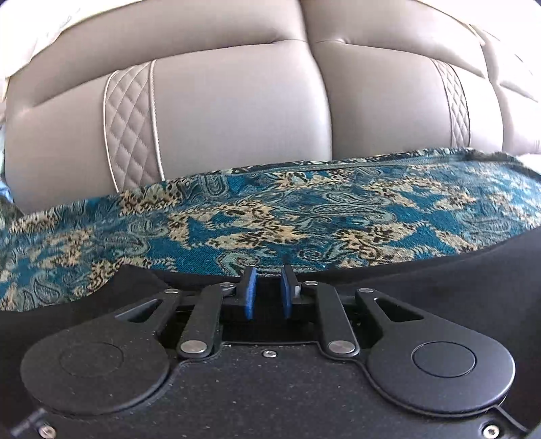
the spot at (273, 36) depth (centimeters): 37.9
the spot at (390, 57) depth from viewpoint (centimeters): 40.0
more distant: the spot at (464, 219) or the spot at (414, 329): spot at (464, 219)
depth reading for the spot at (266, 242) (centimeters): 21.0
depth of the spot at (98, 254) (centimeters): 21.8
viewer distance to the spot at (347, 93) (centimeters): 40.5
direct distance the spot at (414, 329)–the spot at (390, 57) (centimeters): 53.0
